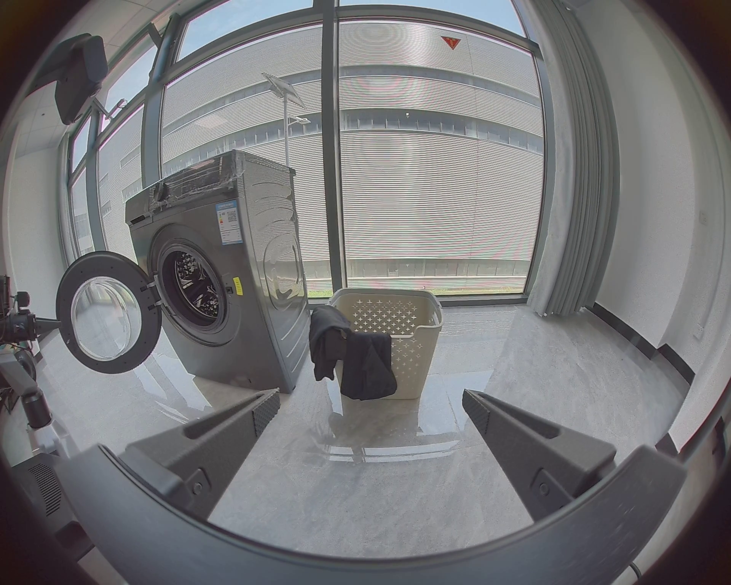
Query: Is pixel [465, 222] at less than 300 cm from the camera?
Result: Yes
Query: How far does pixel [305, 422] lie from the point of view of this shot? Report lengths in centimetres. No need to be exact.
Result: The depth of pixel [305, 422] is 60 cm.
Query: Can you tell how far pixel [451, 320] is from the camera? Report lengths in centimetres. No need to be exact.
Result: The estimated depth of pixel [451, 320] from the camera is 119 cm.
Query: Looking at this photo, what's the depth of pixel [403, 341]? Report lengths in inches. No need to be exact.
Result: Pixel [403, 341] is at a depth of 22 in.
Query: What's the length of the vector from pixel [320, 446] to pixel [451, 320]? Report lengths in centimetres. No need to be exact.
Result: The straight-line distance between pixel [320, 446] and pixel [451, 320] is 101 cm.
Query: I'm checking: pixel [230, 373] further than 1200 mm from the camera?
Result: No
